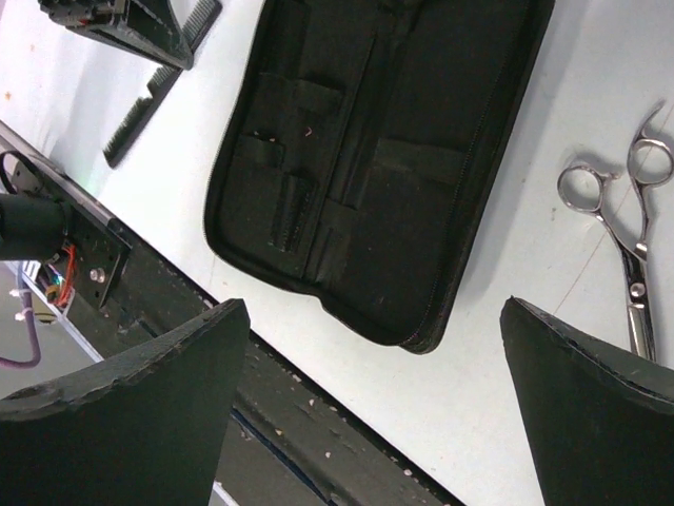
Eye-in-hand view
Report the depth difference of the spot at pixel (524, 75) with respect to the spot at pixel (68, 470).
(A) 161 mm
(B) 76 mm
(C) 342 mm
A
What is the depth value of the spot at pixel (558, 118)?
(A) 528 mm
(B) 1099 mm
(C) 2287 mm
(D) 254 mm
D
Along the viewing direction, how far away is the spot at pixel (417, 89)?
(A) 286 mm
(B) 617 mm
A
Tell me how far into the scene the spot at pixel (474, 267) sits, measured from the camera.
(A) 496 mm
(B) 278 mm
B
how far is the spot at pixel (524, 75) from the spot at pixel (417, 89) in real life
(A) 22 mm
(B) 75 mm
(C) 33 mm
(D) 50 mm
B
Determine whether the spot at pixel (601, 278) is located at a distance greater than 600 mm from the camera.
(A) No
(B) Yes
A
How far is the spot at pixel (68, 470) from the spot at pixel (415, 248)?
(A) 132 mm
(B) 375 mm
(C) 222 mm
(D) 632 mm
C
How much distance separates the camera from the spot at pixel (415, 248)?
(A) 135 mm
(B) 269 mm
B
